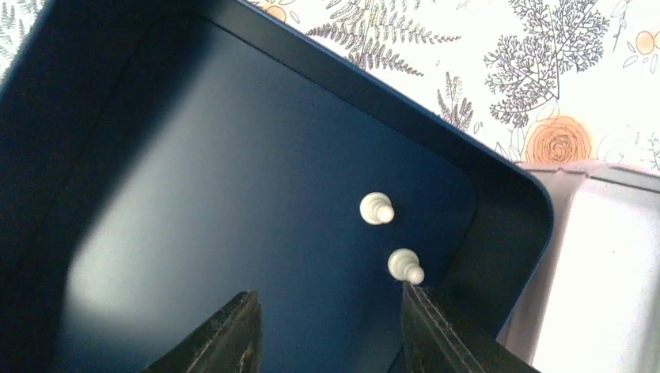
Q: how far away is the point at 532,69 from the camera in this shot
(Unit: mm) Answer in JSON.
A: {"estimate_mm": 178}
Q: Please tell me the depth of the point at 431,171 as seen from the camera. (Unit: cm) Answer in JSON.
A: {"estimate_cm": 17.4}
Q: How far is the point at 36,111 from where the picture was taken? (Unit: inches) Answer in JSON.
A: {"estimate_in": 4.5}
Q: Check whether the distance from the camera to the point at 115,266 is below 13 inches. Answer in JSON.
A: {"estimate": true}
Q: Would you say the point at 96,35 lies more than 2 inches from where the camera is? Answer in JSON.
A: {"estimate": true}
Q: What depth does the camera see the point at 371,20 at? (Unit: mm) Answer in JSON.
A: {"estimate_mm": 167}
